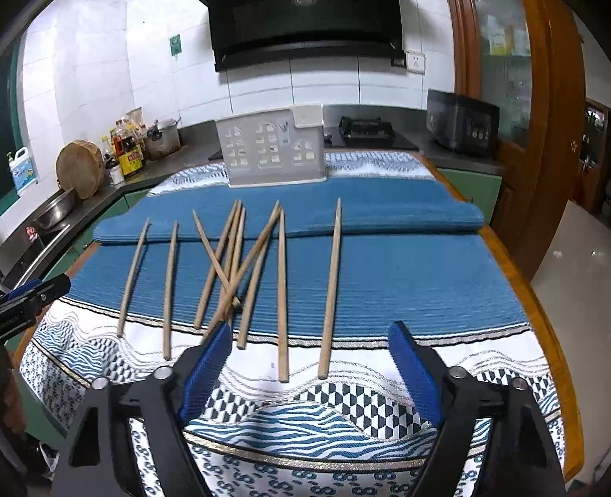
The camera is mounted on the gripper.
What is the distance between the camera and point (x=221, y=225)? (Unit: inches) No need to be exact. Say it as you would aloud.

thirteen inches

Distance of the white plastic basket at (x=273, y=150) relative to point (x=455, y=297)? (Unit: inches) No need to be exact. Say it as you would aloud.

fourteen inches

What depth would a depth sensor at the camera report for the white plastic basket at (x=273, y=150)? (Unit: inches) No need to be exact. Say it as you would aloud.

sixteen inches

